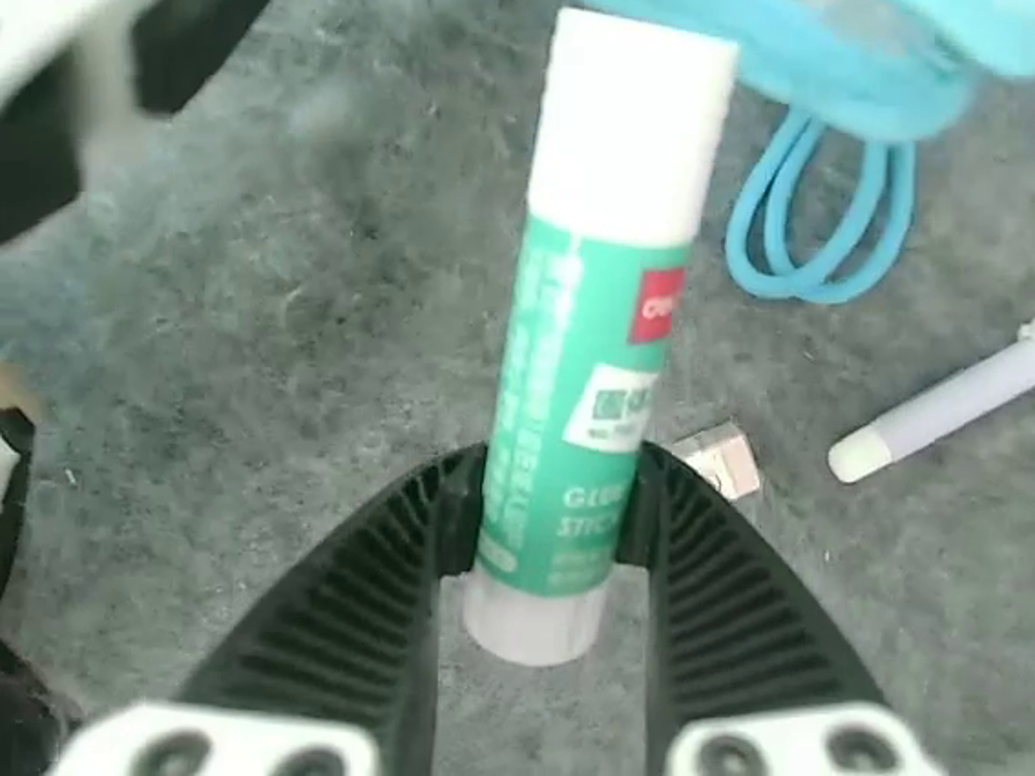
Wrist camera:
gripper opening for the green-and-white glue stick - 2 centimeters.
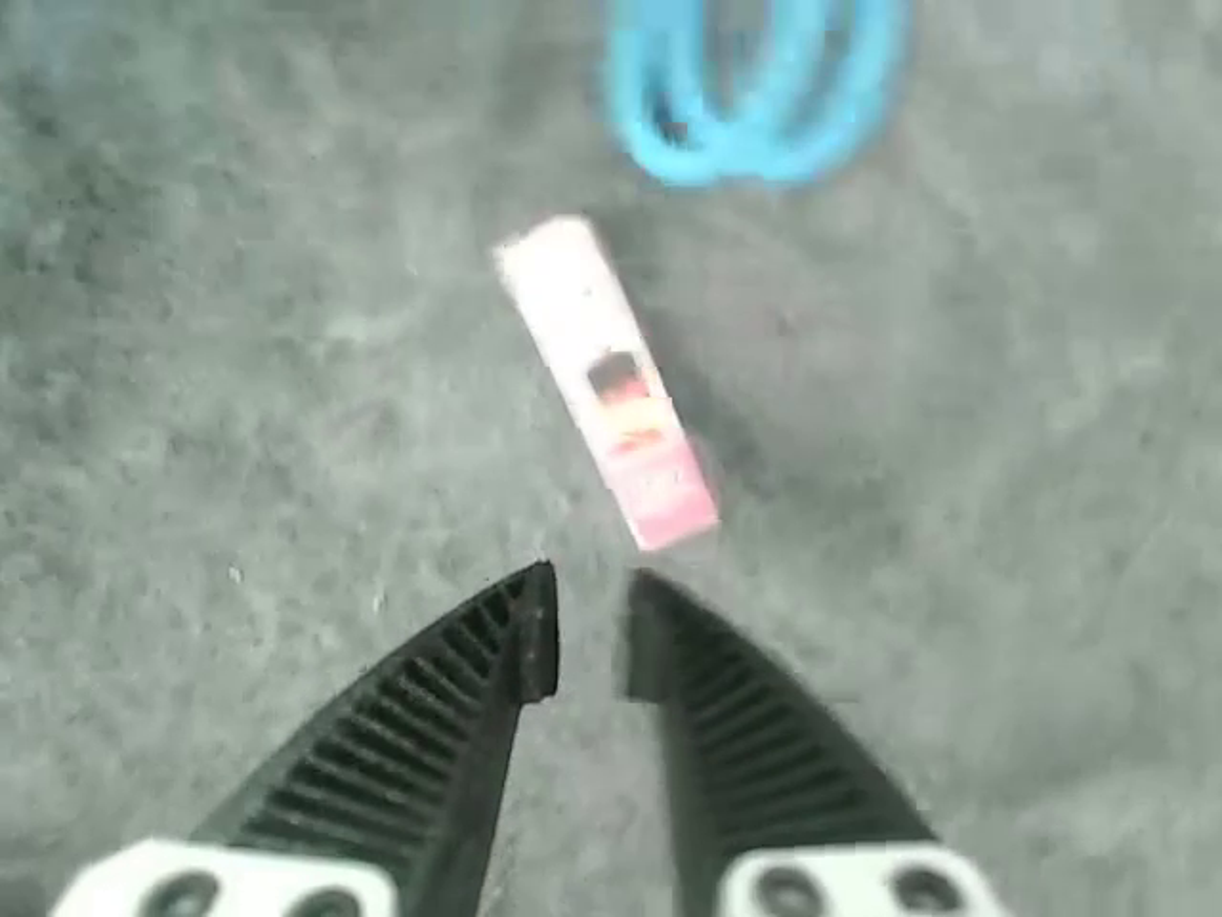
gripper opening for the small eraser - 2 centimeters.
